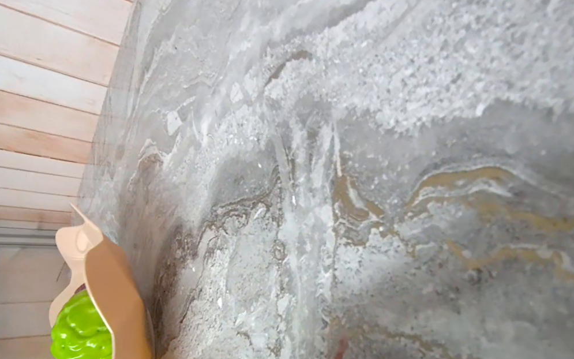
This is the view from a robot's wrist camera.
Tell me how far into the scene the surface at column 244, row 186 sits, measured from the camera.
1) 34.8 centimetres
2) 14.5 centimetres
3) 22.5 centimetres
3
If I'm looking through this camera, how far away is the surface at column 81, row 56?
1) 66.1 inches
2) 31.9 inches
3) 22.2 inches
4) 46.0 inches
3
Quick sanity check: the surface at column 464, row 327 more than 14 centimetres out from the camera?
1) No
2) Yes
1
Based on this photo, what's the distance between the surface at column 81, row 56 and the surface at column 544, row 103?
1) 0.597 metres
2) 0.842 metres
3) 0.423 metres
1
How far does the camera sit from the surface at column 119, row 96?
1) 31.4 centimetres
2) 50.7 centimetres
2
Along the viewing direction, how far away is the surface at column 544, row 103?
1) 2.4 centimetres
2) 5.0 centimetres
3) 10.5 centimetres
3
